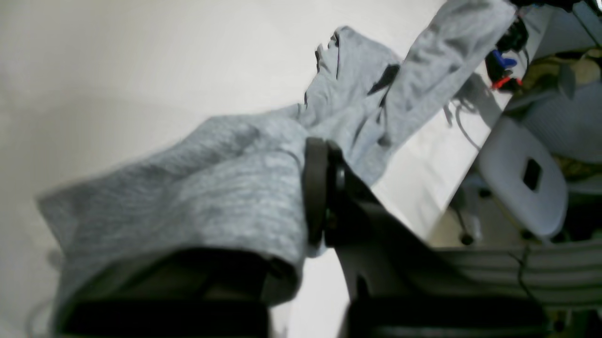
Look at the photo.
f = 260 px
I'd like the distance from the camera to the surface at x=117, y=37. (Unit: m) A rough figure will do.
0.36 metres
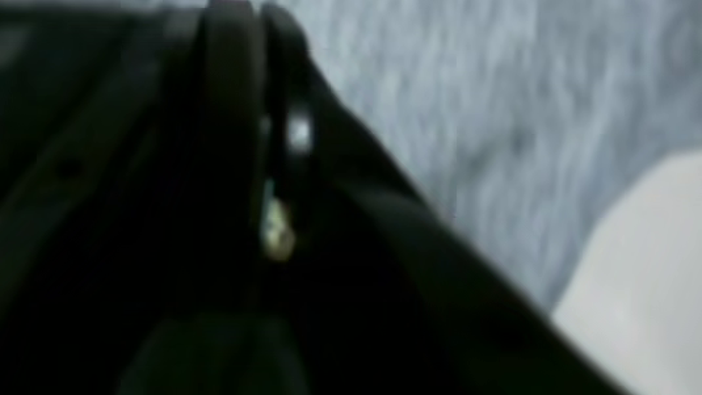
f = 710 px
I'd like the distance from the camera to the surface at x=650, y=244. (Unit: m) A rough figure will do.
0.18 metres
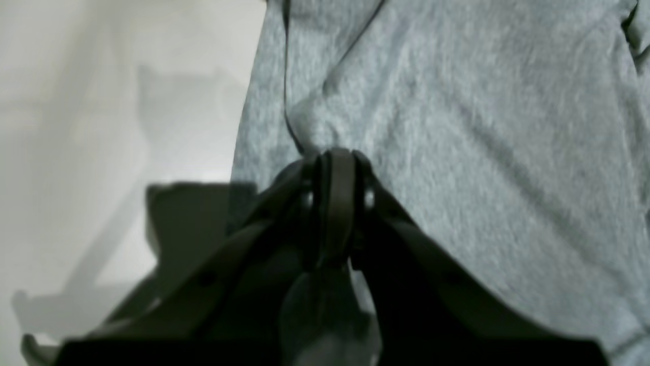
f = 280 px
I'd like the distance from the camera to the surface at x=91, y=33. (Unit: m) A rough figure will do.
0.11 metres
